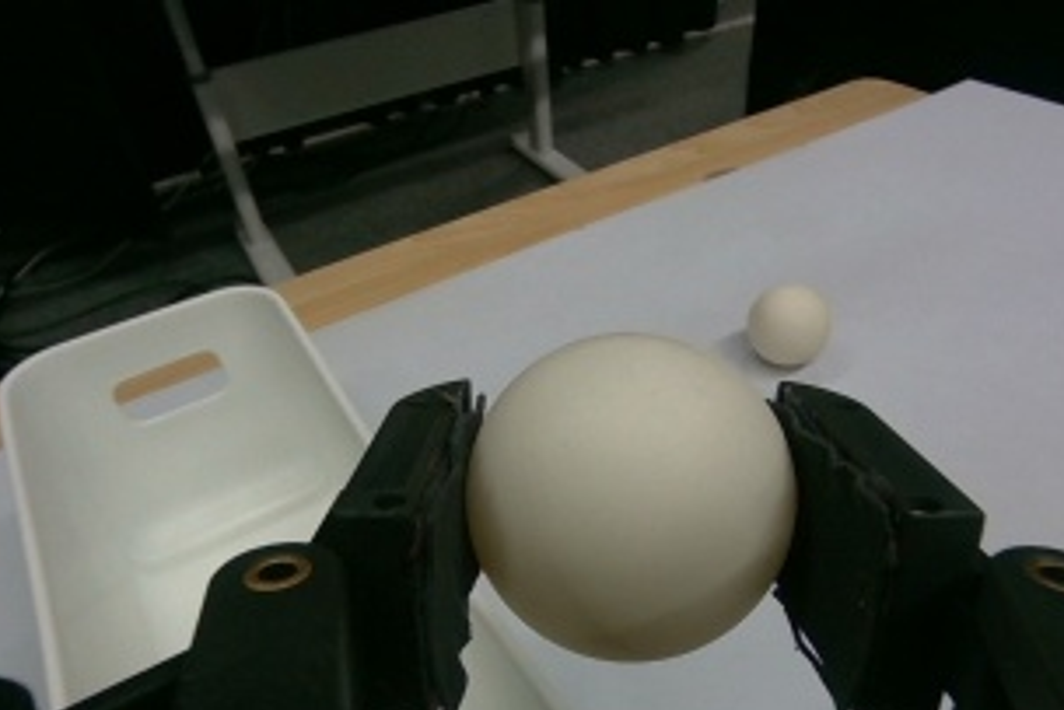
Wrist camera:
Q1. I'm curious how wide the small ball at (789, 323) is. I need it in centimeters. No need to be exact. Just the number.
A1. 4

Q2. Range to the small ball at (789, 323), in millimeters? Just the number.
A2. 359

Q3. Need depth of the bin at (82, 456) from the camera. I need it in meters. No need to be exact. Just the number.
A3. 0.29

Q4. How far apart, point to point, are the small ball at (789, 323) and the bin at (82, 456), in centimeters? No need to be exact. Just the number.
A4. 31

